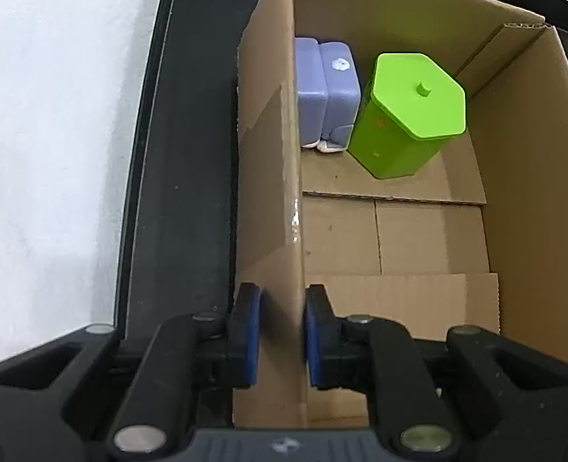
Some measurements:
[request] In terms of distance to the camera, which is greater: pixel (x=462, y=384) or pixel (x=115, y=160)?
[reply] Pixel (x=115, y=160).
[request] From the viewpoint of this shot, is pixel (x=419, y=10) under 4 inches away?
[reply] No.
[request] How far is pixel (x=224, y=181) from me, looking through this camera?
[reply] 10.1 inches.
